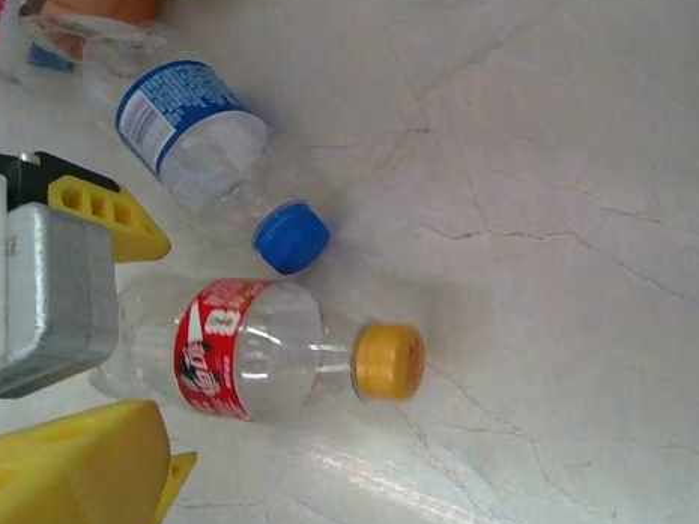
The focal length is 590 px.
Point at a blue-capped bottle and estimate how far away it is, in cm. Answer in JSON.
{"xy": [170, 108], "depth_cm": 26.8}
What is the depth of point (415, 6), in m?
0.288
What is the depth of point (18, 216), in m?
0.149
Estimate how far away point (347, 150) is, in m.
0.293
